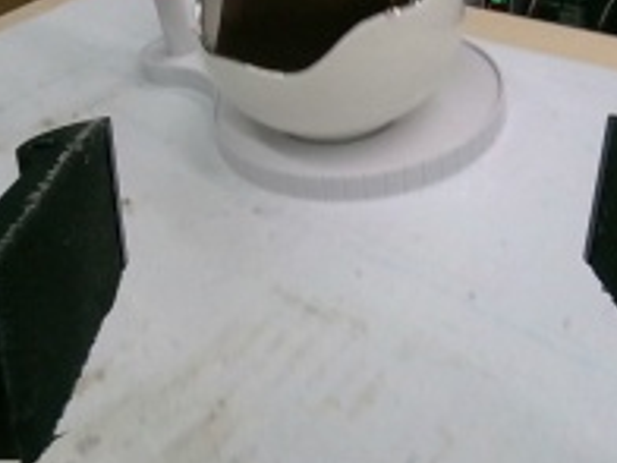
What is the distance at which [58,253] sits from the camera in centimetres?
8.3

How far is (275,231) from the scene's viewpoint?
328mm

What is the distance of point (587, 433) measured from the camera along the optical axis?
23.1 centimetres

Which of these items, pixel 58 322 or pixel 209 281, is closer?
pixel 58 322

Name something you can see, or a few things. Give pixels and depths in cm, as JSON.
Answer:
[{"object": "bowl", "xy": [338, 70], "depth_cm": 29.7}]

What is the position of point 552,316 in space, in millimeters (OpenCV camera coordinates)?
(95, 33, 269)

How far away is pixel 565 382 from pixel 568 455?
0.029 metres

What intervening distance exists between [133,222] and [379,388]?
0.161 m

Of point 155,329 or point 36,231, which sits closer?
point 36,231

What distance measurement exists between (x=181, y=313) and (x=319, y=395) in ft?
0.249

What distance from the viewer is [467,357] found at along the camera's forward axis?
0.260 m

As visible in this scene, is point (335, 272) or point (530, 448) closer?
point (530, 448)

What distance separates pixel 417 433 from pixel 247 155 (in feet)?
0.580

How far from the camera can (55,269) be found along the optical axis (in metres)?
0.082

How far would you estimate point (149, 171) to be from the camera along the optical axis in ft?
1.251

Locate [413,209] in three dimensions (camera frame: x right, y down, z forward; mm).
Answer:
(50, -11, 326)

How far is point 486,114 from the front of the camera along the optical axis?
35.6cm

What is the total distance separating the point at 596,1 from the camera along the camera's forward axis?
1.454m
